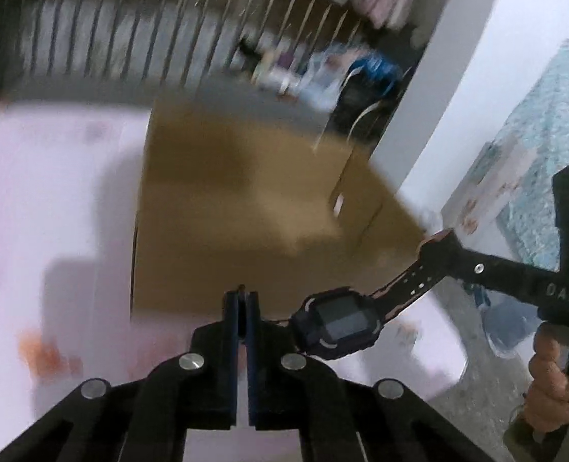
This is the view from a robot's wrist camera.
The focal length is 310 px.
point (x=78, y=330) further from lens than point (x=32, y=58)
=> No.
Work out how far the pink tablecloth located at (x=27, y=227) is from the camera's viewpoint. (in mm)
=> 245
Estimate the distance that separates the open cardboard box located at (x=240, y=227) and the pink tablecloth located at (x=27, y=227). (in mm)
=> 253
